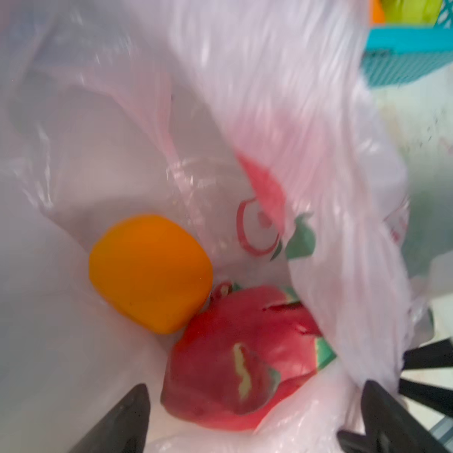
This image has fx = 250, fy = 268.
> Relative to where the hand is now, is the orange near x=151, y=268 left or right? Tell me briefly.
Hmm, left.
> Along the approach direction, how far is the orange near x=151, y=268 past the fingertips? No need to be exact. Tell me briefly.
That'd be 0.06 m.
